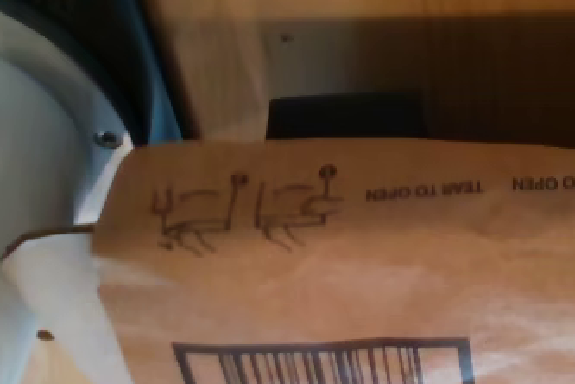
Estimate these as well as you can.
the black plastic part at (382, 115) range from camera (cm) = 29.7
